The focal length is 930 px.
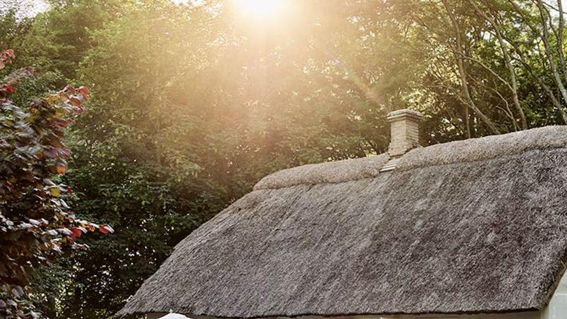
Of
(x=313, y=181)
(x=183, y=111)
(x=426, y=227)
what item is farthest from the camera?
(x=183, y=111)

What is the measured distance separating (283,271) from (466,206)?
12.9 feet

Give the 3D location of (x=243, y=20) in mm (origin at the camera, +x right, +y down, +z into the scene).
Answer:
(-1123, -3944, 26697)

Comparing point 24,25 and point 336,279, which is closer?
point 336,279

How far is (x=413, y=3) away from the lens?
24.5 meters

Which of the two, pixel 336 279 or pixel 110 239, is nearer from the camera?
pixel 336 279

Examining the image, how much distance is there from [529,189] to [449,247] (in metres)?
1.74

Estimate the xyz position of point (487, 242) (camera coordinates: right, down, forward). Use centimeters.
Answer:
(337, 137, 1510)

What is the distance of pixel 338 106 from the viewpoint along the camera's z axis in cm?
2679

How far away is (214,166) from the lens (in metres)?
27.0

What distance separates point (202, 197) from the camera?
25678mm

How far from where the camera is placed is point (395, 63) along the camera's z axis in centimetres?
2452

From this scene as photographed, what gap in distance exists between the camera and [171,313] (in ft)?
53.8

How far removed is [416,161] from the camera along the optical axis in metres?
19.0

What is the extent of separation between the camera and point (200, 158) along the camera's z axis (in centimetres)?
2629

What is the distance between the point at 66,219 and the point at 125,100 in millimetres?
20031

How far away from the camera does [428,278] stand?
1524 centimetres

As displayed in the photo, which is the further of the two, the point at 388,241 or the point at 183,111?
the point at 183,111

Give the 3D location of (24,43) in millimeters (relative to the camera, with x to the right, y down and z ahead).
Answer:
(-6887, -3084, 25494)

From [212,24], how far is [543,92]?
32.5 ft

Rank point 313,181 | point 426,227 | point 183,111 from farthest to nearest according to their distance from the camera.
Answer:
point 183,111
point 313,181
point 426,227

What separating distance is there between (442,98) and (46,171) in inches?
906

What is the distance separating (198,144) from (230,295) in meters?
8.32
